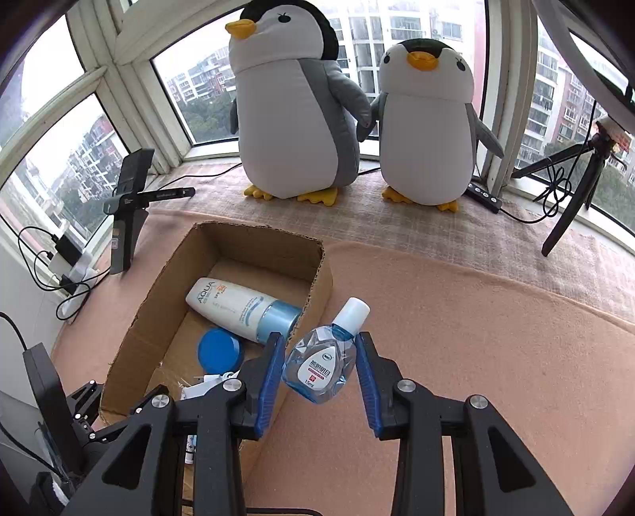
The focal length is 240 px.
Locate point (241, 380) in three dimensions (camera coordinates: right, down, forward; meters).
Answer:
(-0.027, 0.038, 0.079)

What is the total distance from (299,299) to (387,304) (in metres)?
0.087

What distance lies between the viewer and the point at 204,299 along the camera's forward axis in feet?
0.763

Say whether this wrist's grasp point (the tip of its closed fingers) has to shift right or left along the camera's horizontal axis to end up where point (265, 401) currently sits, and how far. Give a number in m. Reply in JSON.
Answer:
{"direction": "left", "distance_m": 0.019}

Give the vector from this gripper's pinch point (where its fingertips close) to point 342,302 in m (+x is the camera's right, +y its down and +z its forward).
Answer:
(0.022, -0.010, 0.112)

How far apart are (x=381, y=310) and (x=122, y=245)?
41.7 cm

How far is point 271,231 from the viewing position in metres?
0.220

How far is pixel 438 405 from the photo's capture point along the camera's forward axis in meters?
0.065

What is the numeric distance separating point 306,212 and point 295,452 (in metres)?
0.280

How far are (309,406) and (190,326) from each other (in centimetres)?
16.2

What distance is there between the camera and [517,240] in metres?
0.240

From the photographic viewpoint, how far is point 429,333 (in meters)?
0.208

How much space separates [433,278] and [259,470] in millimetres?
253

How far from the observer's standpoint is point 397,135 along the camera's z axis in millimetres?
229

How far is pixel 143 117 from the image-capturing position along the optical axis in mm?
376

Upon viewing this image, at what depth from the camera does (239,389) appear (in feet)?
0.242

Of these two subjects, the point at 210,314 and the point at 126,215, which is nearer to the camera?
the point at 210,314

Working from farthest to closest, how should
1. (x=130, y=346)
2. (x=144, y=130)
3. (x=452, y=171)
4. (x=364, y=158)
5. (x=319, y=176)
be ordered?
(x=144, y=130), (x=364, y=158), (x=319, y=176), (x=452, y=171), (x=130, y=346)

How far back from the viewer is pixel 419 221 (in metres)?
0.280

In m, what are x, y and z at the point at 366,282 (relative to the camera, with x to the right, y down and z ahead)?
(0.049, 0.007, 0.248)

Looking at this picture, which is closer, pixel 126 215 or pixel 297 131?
pixel 297 131

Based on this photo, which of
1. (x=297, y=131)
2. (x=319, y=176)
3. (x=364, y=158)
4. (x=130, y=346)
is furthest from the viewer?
(x=364, y=158)

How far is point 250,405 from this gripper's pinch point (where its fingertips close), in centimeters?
6.4

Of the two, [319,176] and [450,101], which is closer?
[450,101]

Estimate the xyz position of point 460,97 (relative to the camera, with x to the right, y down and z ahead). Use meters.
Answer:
(0.140, -0.176, 0.164)

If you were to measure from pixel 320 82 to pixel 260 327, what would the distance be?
26.3cm

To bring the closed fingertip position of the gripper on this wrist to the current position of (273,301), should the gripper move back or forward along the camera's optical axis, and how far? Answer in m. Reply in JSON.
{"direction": "forward", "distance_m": 0.087}
